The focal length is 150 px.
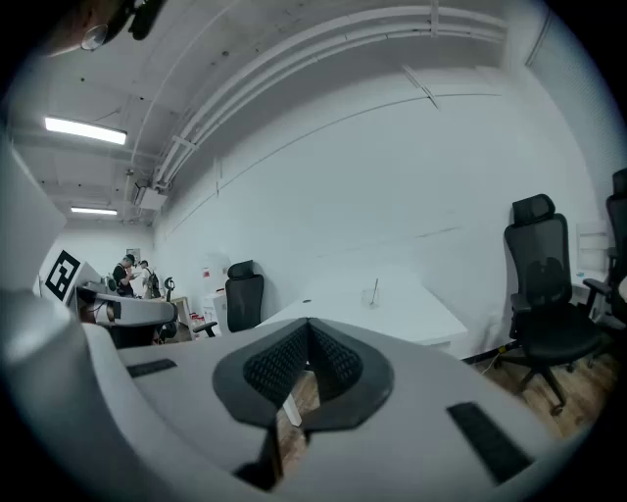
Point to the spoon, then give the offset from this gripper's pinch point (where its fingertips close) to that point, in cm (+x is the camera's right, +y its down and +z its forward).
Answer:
[374, 289], offset (32.5, 16.4, 61.0)

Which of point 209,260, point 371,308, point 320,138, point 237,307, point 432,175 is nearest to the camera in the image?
point 371,308

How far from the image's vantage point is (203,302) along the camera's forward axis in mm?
1395

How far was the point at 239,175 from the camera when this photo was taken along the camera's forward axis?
153.9cm

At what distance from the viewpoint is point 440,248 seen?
79.6 centimetres

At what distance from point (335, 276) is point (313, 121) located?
4.651 feet

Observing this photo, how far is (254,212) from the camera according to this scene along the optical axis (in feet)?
4.70

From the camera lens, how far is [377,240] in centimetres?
96.9

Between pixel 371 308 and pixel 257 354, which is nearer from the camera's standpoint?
pixel 257 354

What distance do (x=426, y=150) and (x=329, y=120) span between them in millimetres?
850

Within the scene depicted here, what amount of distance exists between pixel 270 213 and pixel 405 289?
1248 millimetres

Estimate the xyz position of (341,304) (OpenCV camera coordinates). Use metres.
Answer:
(0.172, 0.345, 0.858)

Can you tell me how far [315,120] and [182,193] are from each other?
2.92 meters

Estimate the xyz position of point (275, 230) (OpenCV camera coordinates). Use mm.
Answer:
(-339, -153, 1317)

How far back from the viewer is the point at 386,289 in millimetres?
921

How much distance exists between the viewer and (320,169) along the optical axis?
1127 mm

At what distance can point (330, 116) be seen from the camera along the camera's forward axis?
1.07 meters

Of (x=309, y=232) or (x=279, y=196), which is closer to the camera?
(x=309, y=232)
